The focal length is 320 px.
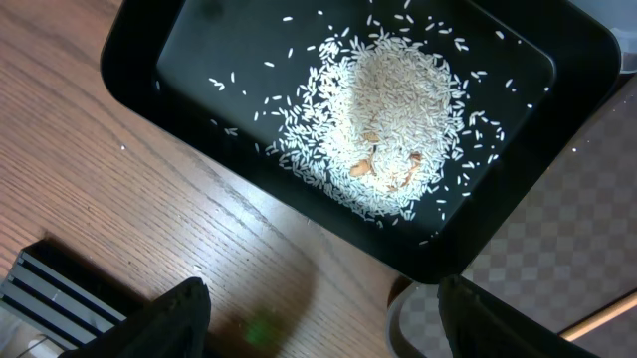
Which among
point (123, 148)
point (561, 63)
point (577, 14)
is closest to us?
point (577, 14)

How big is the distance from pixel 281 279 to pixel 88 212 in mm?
170

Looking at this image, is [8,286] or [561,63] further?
[8,286]

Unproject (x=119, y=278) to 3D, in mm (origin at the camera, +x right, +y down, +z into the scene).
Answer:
(-175, 86, 279)

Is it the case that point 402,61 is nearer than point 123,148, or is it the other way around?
point 402,61

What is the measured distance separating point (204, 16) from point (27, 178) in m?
0.20

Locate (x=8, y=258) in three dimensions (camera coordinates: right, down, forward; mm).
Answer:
(-273, 69, 280)

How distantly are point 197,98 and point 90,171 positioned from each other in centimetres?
11.1

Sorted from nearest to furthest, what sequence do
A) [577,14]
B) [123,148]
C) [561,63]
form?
[577,14]
[561,63]
[123,148]

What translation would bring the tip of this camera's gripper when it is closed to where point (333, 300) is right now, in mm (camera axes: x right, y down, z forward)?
(12, 69, 178)

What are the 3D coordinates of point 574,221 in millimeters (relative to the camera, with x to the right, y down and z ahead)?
(193, 32, 244)

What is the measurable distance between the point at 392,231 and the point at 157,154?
193 millimetres

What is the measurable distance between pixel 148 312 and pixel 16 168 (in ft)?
0.94

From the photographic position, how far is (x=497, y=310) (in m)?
0.07

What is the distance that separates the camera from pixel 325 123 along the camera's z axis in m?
0.24

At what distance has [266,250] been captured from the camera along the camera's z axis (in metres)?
0.27

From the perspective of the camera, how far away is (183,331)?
0.08 meters

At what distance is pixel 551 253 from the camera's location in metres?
0.25

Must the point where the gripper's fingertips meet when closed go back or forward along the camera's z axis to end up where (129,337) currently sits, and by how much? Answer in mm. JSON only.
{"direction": "back", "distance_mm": 33}

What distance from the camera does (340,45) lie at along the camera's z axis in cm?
22.4

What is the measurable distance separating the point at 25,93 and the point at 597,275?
18.45 inches

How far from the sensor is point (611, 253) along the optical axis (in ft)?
0.81

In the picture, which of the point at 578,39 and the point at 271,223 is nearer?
the point at 578,39

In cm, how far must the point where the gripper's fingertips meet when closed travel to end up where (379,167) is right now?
15.7

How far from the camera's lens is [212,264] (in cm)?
27.1

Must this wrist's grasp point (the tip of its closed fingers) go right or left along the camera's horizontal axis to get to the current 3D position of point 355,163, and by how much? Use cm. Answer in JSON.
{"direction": "right", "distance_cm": 2.7}

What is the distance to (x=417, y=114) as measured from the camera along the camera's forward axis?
0.753 feet
